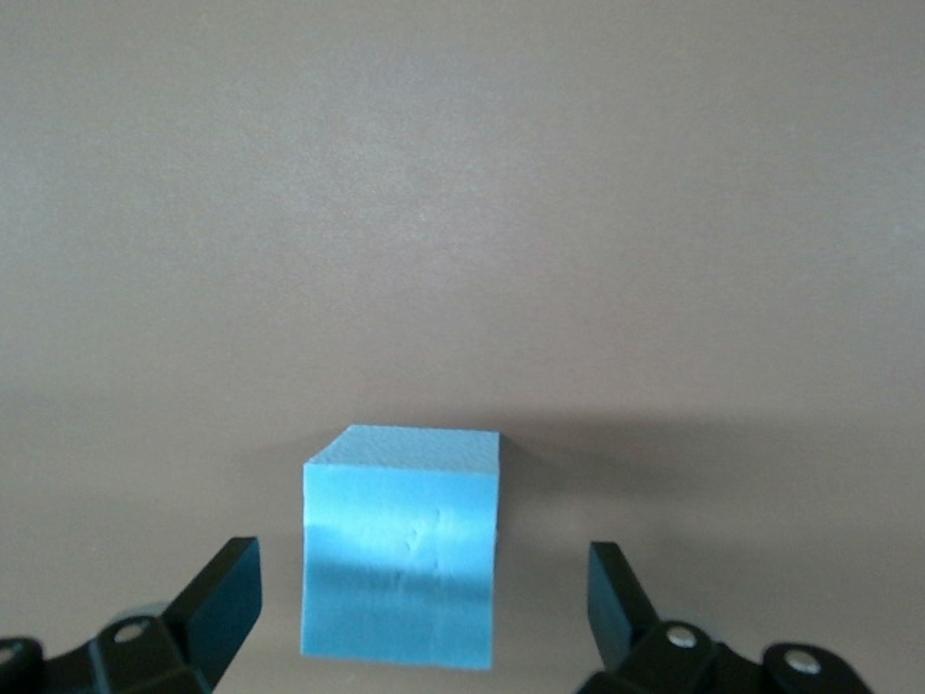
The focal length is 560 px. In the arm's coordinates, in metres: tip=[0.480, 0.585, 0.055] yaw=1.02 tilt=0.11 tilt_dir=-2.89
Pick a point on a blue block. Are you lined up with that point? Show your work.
Blue block: at (399, 498)
Spot straight below the gripper: (429, 552)
Gap right in the image: about -0.007 m
Gap up in the image: about 0.018 m
Image right, in the arm's axes = (cos(yaw), sin(yaw)) = (cos(1.02), sin(1.02)) = (0.523, 0.852)
Image up, in the arm's axes = (-sin(yaw), cos(yaw)) = (-0.852, 0.523)
Move = gap right * image right + gap up * image up = -0.007 * (0.523, 0.852) + 0.018 * (-0.852, 0.523) = (-0.019, 0.003) m
New position = tip + move = (0.480, 0.585) + (-0.019, 0.003) = (0.461, 0.588) m
Distance to move = sqrt((-0.019)^2 + 0.003^2) = 0.019 m
Lined up (within 0.02 m)? 0.019 < 0.02, so yes
